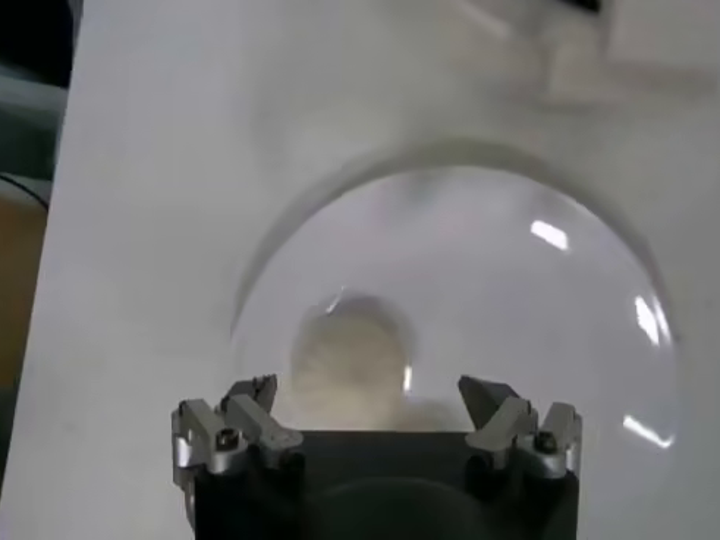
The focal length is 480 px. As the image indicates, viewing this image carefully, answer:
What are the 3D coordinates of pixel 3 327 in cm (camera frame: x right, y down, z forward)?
(-76.3, 12.4, 99.8)

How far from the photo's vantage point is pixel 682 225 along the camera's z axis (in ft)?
1.195

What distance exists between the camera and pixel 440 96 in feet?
1.163

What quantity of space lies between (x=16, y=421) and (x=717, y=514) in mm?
536

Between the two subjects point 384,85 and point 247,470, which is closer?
point 247,470

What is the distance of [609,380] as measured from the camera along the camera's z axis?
357mm

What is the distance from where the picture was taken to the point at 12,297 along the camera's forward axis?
995mm

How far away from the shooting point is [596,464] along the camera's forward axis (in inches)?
14.20

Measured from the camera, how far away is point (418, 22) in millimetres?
352

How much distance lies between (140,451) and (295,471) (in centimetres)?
26.3

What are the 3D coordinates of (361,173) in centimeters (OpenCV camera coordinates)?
(0.1, -7.1, 35.3)

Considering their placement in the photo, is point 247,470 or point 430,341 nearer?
point 247,470

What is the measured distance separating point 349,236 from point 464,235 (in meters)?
0.082

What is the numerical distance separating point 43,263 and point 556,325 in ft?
1.250

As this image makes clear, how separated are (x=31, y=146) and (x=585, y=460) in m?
0.947

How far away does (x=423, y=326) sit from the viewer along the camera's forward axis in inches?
13.87

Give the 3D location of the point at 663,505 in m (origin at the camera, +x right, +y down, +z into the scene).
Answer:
(0.232, 0.180, 0.369)

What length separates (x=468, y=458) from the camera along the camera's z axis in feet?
0.506

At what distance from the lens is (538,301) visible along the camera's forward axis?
1.163ft

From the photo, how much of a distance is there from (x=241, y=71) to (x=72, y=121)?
129 mm
